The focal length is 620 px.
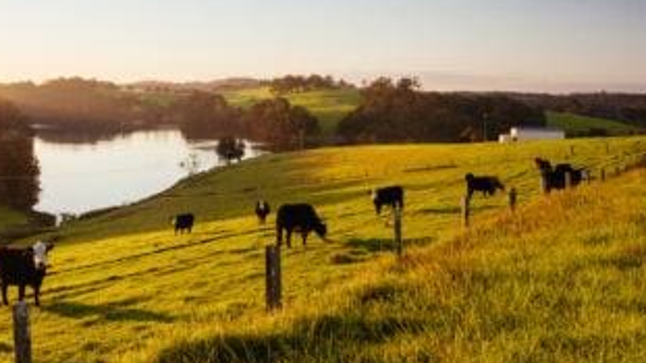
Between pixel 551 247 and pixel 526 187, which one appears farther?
pixel 526 187

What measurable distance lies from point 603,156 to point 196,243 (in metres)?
38.3

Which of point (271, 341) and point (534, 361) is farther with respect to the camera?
point (271, 341)

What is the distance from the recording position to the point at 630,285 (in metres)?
10.0

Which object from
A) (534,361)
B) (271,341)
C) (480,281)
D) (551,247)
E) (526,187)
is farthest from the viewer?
(526,187)

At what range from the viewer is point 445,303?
9.32 meters

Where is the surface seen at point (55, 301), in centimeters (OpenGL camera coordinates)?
(-914, -418, -2035)

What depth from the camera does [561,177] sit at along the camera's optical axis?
3591 cm

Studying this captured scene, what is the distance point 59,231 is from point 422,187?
107ft

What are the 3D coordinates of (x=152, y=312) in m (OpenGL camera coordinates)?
(-4.93, -3.75, -17.68)

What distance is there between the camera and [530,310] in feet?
29.3

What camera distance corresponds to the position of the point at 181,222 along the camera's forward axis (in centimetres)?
3836

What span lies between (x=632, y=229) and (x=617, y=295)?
19.4 feet

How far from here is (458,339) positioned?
764 cm

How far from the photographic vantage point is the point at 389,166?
7005cm

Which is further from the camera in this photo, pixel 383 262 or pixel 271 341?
pixel 383 262

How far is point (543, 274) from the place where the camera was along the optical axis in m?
10.9

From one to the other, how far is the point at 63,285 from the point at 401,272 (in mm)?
17280

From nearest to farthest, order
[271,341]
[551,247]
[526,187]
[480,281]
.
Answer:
[271,341]
[480,281]
[551,247]
[526,187]

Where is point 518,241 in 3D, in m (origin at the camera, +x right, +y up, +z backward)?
(3.81, -1.15, -14.33)

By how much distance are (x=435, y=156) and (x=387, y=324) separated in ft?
212

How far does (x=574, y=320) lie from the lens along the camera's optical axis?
27.6 feet

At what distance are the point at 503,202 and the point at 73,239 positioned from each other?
31421 mm
